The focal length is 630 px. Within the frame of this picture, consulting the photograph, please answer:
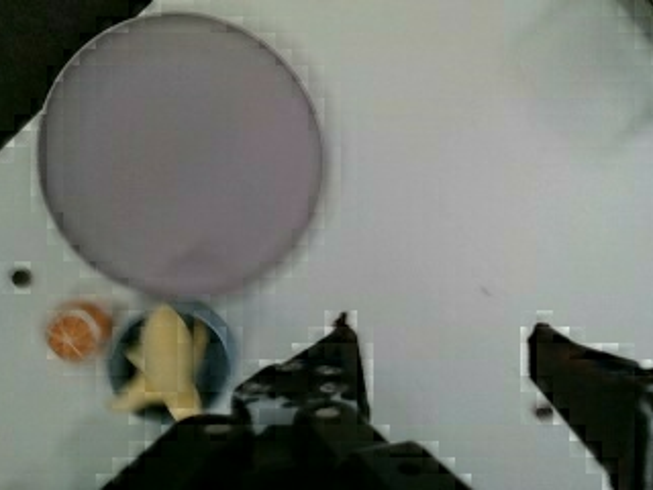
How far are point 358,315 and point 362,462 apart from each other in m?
0.43

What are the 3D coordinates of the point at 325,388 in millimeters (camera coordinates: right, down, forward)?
(0, 28, 124)

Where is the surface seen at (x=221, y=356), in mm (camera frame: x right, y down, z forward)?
(-84, 89, 507)

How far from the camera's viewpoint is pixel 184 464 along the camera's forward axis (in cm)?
9.4

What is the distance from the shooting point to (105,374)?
1.678 ft

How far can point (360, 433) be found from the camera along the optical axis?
0.10 metres

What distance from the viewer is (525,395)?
0.52 m

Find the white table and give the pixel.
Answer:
[496,205]

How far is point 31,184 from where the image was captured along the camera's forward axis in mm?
516

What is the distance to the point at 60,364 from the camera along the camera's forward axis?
20.02 inches

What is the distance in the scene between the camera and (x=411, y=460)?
0.09 metres

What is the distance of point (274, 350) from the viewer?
51.4 cm

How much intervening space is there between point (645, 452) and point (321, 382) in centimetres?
6.4

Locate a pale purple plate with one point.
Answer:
(180,154)
